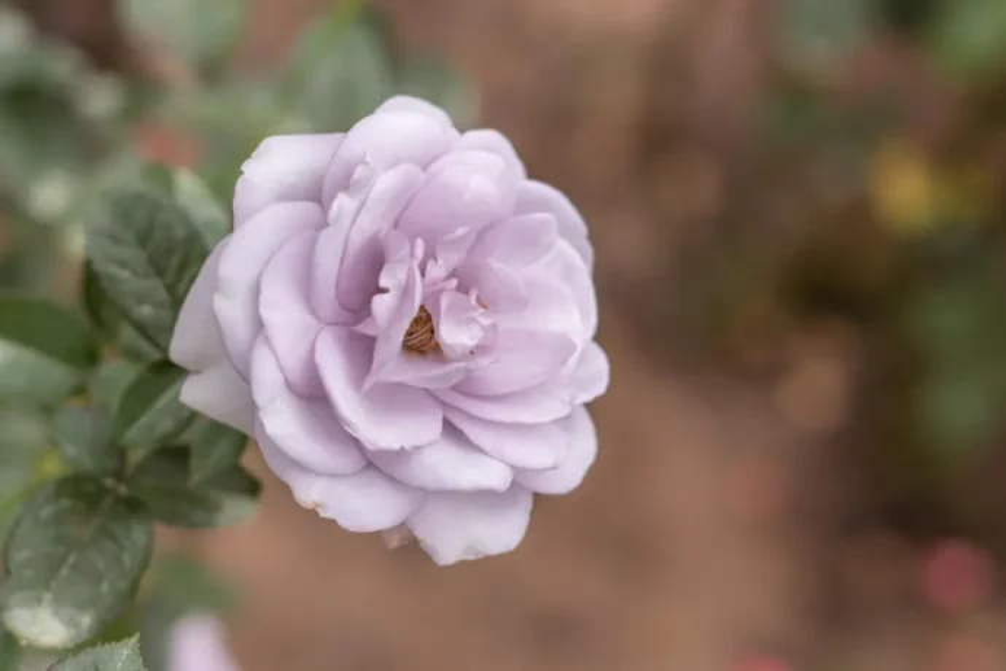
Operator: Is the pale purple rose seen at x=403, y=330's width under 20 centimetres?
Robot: yes
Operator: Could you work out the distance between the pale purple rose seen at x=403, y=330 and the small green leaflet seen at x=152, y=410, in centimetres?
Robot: 6.5
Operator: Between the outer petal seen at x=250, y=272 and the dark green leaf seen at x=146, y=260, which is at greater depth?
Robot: dark green leaf
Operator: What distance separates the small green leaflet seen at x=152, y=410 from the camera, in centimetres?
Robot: 32.8
